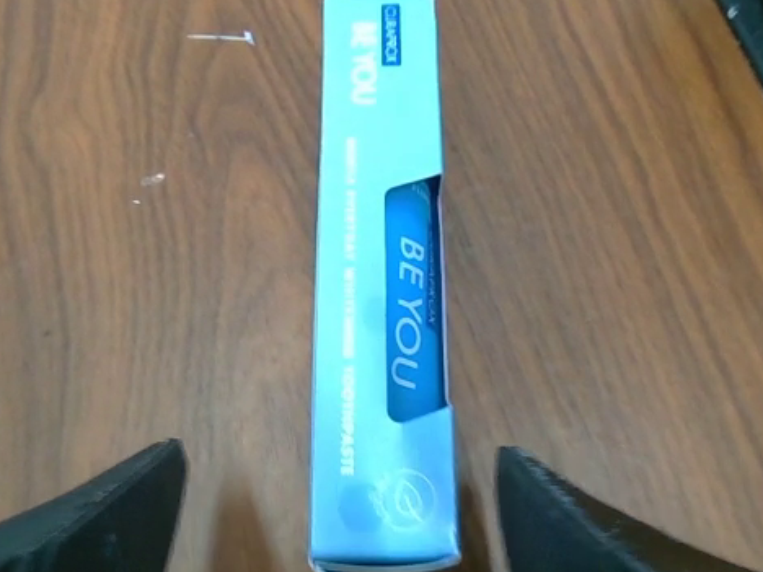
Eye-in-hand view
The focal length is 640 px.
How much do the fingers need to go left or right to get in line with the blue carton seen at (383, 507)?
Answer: Approximately 1.0 centimeters to the right.
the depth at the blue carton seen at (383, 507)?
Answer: That's 13.7 centimeters.
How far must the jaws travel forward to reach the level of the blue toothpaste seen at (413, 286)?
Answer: Close to 4.4 centimeters.
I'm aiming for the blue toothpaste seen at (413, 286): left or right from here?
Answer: Should be right.
